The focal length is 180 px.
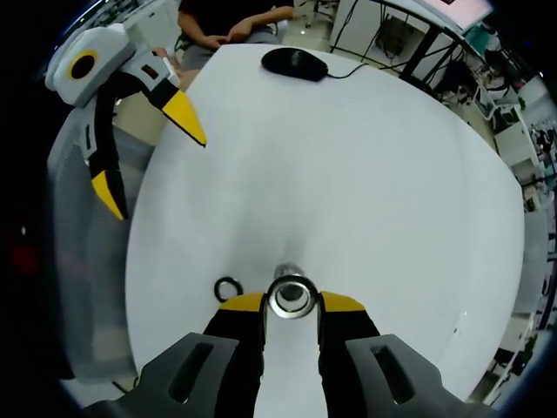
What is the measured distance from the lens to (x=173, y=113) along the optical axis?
4.06 inches

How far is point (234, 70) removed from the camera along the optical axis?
242 mm

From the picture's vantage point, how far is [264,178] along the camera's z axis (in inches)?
8.38

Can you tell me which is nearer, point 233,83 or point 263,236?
point 263,236

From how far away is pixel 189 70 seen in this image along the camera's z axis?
1.571 feet

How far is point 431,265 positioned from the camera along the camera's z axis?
0.202 m

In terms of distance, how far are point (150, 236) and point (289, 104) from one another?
0.868 ft

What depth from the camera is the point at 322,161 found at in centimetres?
21.8

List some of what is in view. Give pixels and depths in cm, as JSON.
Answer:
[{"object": "large washer", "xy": [274, 301], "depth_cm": 12.1}, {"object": "mouse", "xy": [294, 64], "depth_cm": 22.1}]

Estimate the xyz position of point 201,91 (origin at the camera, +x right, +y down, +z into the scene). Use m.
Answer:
(-0.138, -0.200, 0.234)

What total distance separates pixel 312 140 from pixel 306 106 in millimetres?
59

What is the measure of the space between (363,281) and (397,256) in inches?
2.27

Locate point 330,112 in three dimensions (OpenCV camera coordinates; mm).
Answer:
(64, -142, 230)

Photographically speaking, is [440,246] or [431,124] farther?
[431,124]

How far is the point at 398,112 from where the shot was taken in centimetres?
23.8

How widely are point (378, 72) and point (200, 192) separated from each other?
1.270ft

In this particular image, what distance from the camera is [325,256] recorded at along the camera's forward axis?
20.1cm

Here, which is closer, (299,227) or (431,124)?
(299,227)
